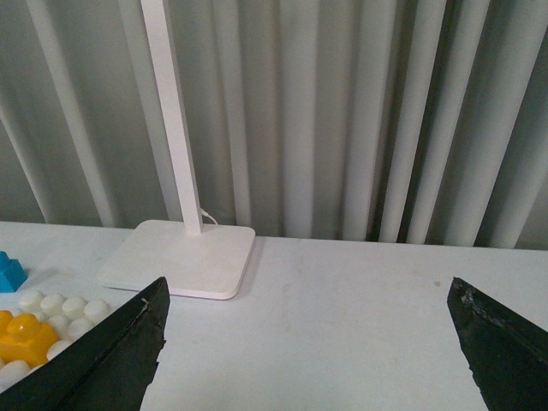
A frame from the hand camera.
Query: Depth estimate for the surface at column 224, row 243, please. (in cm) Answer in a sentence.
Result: The distance from the camera to the surface at column 224, row 243 comes out to 52.5 cm.
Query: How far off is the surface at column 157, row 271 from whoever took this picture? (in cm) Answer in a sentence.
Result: The surface at column 157, row 271 has a depth from the camera of 47.0 cm.
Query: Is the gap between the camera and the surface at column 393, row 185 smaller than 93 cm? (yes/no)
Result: yes
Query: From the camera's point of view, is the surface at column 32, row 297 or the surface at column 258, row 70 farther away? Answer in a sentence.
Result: Between the surface at column 32, row 297 and the surface at column 258, row 70, the one that lies farther from the camera is the surface at column 258, row 70.
